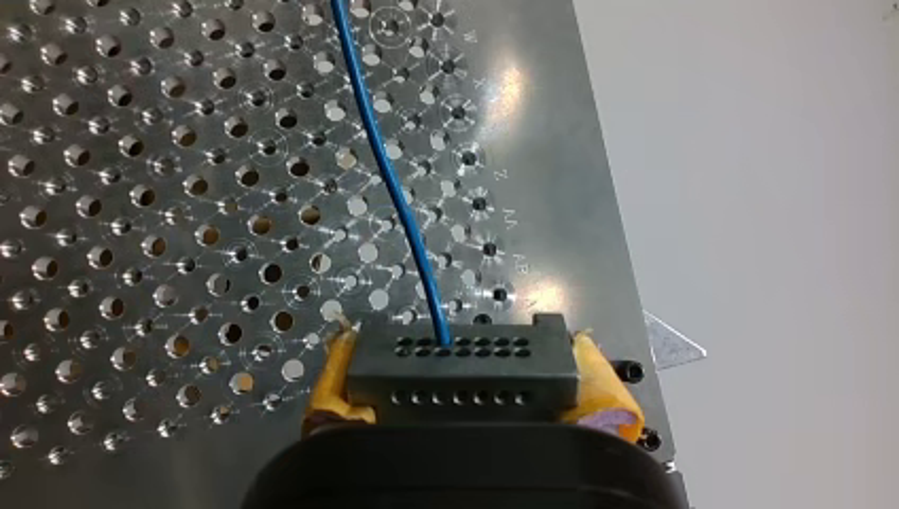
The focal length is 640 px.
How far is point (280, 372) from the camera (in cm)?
25.6
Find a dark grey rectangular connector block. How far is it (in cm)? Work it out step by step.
Pixel: (497, 378)
Opposite edges: (348, 370), (575, 367)
Apparent span = √((575 - 348)² + (370 - 367)²) = 227 px
True span ≈ 3.9 cm
Depth = focal length × true span / apparent span = 640 × 3.9 / 227 = 11.0 cm
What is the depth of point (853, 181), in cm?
32.6
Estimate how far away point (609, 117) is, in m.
0.300
